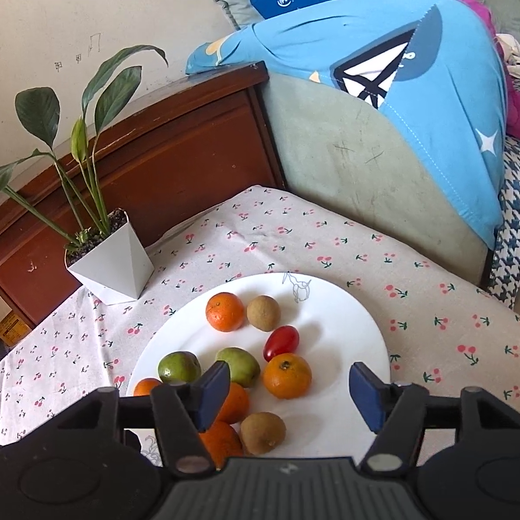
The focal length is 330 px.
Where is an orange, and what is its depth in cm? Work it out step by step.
Location: (286, 377)
Opposite edges: (268, 363), (307, 389)
Size in pixels = √((307 - 268)² + (389 - 363)²) = 47 px
Physical size ≈ 3.0 cm
Depth = focal length · physical size / size in pixels = 330 · 3.0 / 47 = 21.1 cm
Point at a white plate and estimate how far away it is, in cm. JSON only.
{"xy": [339, 334], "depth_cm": 23.2}
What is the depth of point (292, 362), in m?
0.203
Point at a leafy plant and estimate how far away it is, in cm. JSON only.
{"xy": [38, 110], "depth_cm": 25.4}
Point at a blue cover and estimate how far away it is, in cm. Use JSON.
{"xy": [422, 59], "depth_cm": 18.6}
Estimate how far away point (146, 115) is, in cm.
31.9
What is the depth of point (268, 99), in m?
0.400
